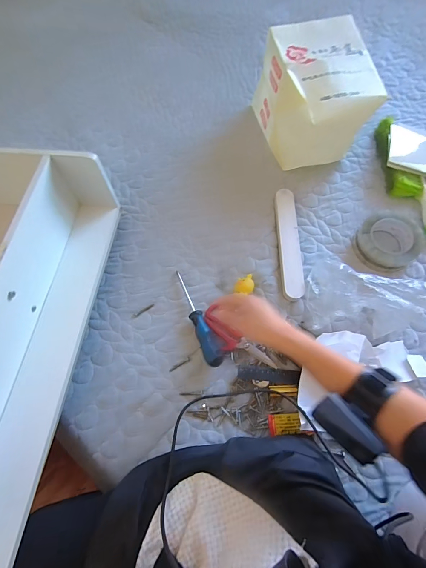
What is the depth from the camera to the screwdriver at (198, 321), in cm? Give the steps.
Opposite edges: (178, 271), (213, 367)
Physical size parallel to the image plane ≈ 19.4 cm
Size in the image = √((213 − 178)² + (367 − 271)²) = 102 px
Focal length ≈ 310 px
Depth = focal length × physical size / size in the image = 310 × 19.4 / 102 = 59.0 cm
